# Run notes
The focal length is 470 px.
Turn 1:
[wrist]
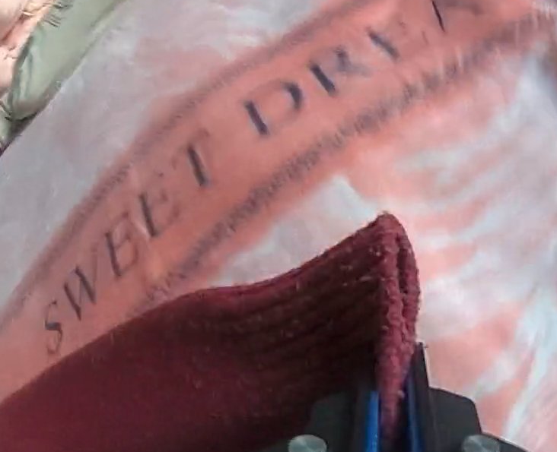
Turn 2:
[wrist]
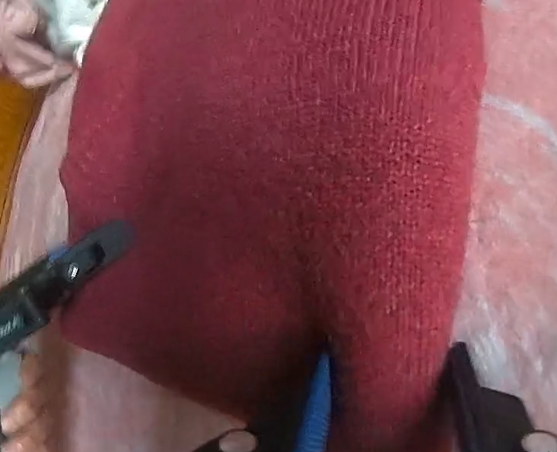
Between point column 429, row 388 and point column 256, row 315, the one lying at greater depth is point column 256, row 315.
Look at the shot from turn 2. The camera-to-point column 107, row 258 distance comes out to 19 centimetres.
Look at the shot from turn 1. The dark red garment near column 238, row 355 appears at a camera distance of 15 centimetres.
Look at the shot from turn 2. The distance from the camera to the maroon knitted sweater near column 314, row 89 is 12 centimetres.
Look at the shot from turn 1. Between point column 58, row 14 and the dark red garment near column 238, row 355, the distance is 54 centimetres.
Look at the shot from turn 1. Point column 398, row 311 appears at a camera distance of 11 centimetres.
